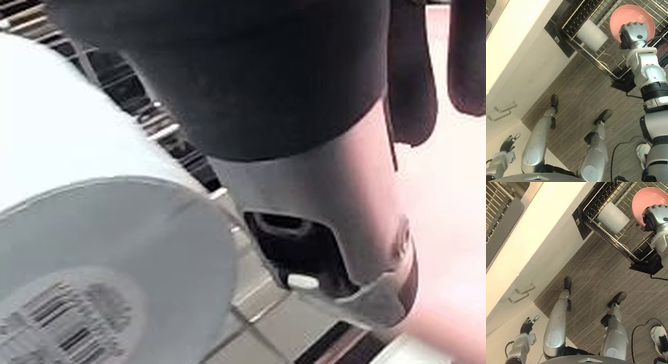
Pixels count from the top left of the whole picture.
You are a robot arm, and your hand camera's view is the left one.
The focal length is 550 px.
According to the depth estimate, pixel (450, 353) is 11.2 cm from the camera.
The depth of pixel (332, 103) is 5.9 cm.
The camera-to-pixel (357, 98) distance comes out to 6.0 cm.
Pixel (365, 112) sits 6.3 cm from the camera.
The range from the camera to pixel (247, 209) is 7.3 cm.
